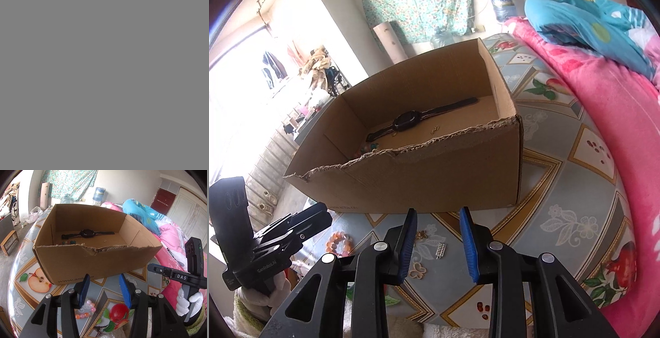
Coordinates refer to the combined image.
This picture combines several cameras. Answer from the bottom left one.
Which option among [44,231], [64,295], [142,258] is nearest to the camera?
[64,295]

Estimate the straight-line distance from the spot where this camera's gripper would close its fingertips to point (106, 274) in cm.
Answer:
3.9

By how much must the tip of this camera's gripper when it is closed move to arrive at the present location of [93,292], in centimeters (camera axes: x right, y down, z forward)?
(-2.1, 3.9, 2.3)

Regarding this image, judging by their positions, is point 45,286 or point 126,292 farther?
point 45,286

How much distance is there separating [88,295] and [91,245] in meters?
0.151

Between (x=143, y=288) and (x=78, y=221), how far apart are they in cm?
29.7

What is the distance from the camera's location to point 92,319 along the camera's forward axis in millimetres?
114

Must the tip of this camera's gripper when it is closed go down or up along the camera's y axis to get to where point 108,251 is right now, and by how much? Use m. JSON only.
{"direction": "up", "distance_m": 0.042}

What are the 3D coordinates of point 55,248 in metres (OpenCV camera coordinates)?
(-0.049, -0.009, 0.070)

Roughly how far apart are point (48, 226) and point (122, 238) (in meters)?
0.280

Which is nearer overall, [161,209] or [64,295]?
[64,295]

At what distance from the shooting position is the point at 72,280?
0.457 ft

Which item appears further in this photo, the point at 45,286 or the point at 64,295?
the point at 45,286

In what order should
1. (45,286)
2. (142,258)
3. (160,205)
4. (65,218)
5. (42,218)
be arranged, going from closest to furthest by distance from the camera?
(45,286)
(142,258)
(65,218)
(42,218)
(160,205)

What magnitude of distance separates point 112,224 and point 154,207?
117.37 inches

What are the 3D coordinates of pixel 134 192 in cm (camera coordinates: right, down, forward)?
(91.9, -190.1, 162.4)

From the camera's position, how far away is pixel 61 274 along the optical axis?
0.364 feet

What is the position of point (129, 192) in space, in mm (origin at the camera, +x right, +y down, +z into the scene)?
(722, -1833, 1602)

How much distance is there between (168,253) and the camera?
40.0 cm

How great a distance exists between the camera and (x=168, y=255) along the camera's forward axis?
36.1cm

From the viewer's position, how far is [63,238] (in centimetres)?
22.4

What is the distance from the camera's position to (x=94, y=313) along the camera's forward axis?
0.405 ft

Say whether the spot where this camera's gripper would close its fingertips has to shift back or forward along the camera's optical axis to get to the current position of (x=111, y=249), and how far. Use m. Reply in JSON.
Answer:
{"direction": "back", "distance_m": 0.029}

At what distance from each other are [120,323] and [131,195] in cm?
261.1

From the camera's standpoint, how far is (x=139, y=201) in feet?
6.258

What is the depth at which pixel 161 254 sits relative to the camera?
13.01 inches

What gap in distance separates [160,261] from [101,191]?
183.3 cm
